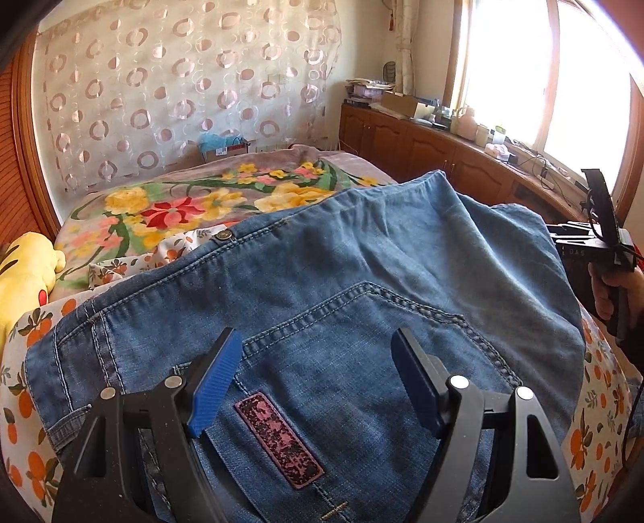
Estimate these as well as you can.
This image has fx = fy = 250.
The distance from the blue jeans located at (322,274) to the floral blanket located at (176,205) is 77.4 cm.
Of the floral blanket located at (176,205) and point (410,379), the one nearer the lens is point (410,379).
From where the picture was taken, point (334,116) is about 175.9 cm away.
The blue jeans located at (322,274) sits 17.1 cm from the camera.
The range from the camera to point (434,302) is 16.7 cm.
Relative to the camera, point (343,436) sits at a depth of 10.5 cm.
